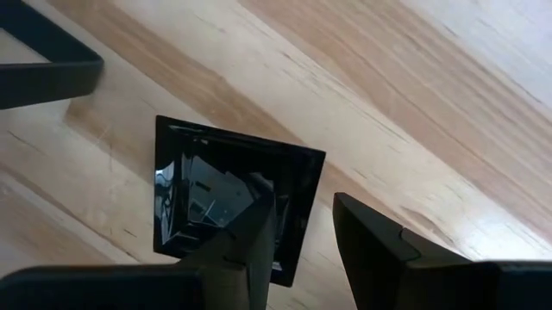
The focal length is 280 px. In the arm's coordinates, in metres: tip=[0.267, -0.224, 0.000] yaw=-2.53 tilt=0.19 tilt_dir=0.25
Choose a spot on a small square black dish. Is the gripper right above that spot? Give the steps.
Small square black dish: pixel (221, 167)
Going straight down, the gripper lands at: (311, 191)
Error right in the image ~ -0.040 m
Error up in the image ~ 0.010 m
Image right, in the arm's axes = (cos(yaw), sin(yaw)) = (cos(-2.53), sin(-2.53)) = (-0.819, -0.574)
Image up, in the arm's axes = (-sin(yaw), cos(yaw)) = (0.574, -0.819)
Move = error right * image right + error up * image up = -0.040 * (-0.819, -0.574) + 0.010 * (0.574, -0.819) = (0.038, 0.015) m
Target = tip + move = (0.267, -0.224) + (0.038, 0.015) = (0.305, -0.209) m
Length of the move = sqrt(0.038**2 + 0.015**2) = 0.041 m
Lined up (within 0.02 m)? 0.041 >= 0.02, so no
